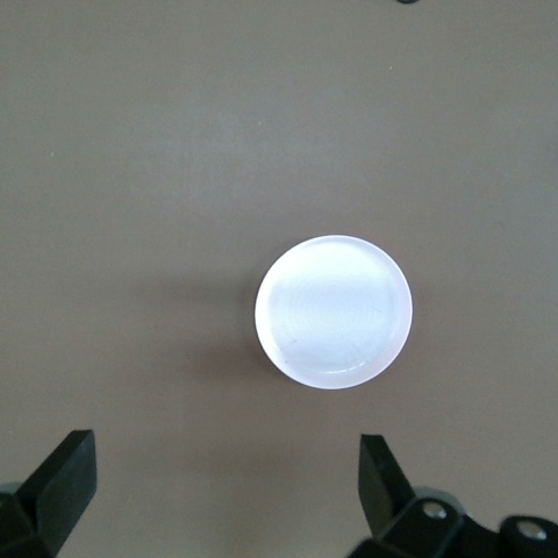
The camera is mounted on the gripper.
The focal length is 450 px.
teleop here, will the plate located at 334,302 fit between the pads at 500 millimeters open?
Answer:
Yes.
